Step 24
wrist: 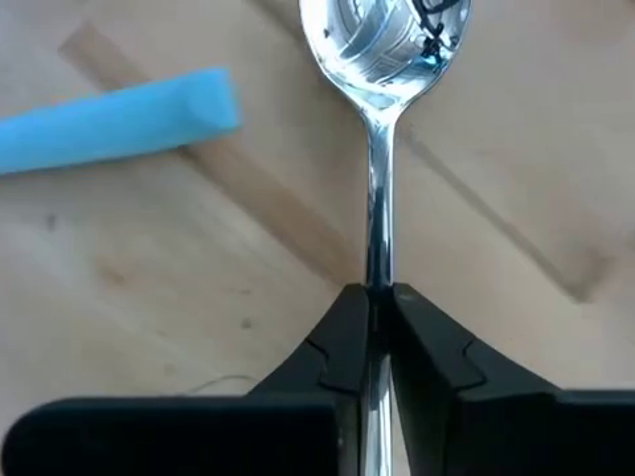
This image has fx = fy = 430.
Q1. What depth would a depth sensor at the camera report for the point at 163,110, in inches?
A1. I'd estimate 4.0 in.

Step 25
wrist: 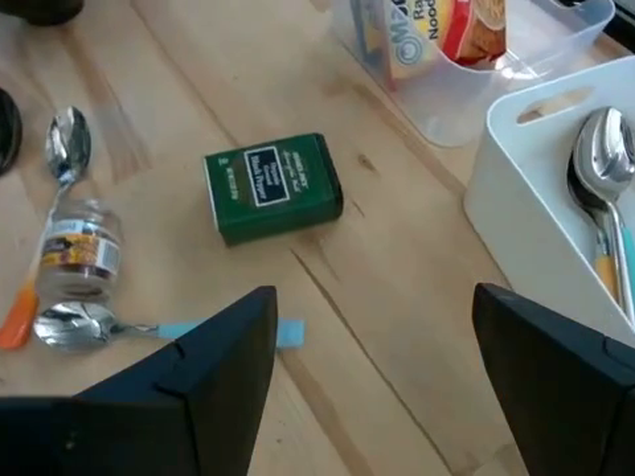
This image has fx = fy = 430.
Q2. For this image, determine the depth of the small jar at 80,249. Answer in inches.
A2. Looks like 9.9 in.

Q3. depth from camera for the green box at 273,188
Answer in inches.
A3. Somewhere near 10.8 in.

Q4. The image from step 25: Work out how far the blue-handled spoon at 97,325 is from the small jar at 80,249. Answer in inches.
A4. It's about 1.8 in.

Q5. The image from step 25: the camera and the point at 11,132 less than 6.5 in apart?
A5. No.

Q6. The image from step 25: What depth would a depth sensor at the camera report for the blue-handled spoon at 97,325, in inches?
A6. It's 10.1 in away.

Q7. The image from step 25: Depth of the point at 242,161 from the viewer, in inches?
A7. Depth: 11.2 in.

